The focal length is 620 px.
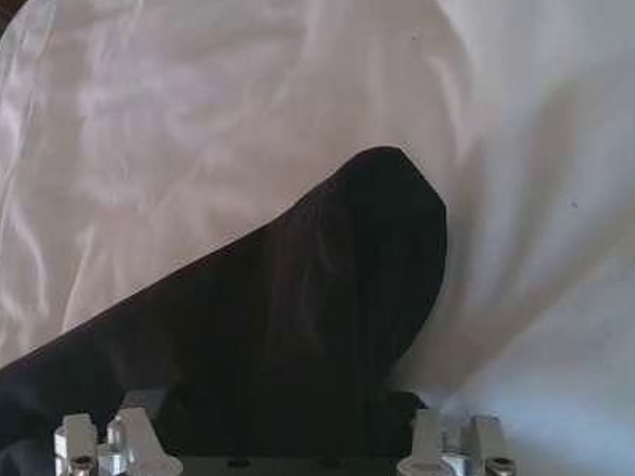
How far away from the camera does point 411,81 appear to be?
0.889 ft

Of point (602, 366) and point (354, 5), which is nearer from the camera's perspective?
point (602, 366)

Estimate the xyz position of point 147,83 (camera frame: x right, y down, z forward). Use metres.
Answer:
(-0.135, -0.123, 0.486)

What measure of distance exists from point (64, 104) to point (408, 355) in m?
0.551

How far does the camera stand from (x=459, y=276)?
0.202 m

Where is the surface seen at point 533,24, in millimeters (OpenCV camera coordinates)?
(74, -74, 229)

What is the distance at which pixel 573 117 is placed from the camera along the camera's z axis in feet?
0.646

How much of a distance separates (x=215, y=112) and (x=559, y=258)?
10.52 inches

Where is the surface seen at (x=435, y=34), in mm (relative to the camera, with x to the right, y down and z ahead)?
(50, -87, 277)

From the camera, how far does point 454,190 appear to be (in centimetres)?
22.0

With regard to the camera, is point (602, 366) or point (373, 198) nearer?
point (602, 366)

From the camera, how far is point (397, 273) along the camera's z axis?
208 mm

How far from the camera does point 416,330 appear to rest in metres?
0.204

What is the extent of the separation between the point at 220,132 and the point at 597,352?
0.268 meters

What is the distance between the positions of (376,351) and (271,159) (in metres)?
0.145

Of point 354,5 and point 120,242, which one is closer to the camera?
point 354,5

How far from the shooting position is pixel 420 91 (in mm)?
263

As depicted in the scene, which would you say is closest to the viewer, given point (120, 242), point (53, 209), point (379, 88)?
point (379, 88)

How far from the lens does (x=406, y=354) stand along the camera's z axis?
8.06 inches

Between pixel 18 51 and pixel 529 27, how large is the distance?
1.076 metres

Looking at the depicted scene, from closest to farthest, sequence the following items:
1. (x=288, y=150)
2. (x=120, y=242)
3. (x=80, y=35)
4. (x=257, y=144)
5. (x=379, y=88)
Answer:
(x=379, y=88) → (x=288, y=150) → (x=257, y=144) → (x=120, y=242) → (x=80, y=35)

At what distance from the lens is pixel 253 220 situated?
29.5 centimetres

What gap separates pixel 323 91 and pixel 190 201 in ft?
0.318
